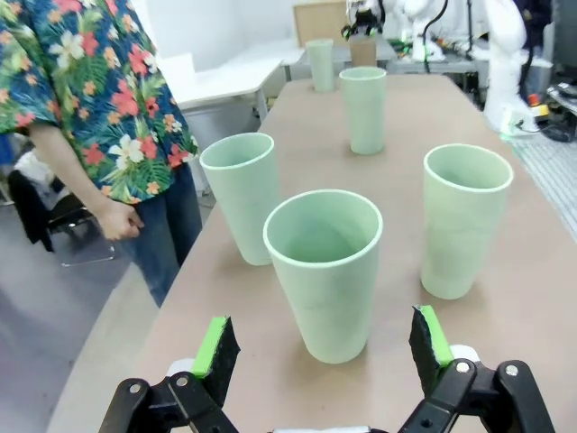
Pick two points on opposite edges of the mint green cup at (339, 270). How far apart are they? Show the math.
Physical size ≈ 7.5 cm
Endpoints: (285, 292), (378, 256)
Size in pixels = √((378 - 285)² + (292 - 256)²) = 100 px
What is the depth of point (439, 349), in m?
0.098
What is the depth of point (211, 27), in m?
2.472
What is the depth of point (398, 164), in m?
0.592
